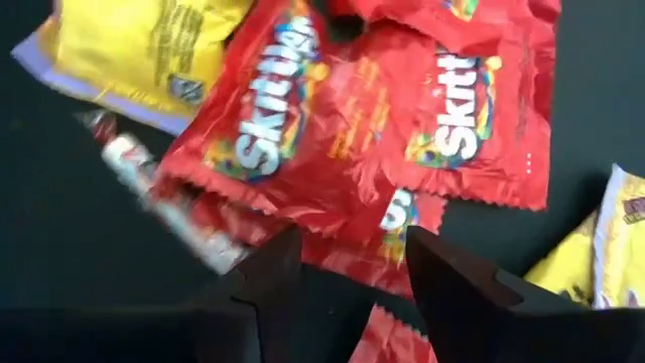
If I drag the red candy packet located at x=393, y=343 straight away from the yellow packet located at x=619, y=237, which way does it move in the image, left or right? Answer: Left.
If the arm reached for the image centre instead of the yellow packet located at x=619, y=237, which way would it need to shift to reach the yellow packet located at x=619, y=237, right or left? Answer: Right.
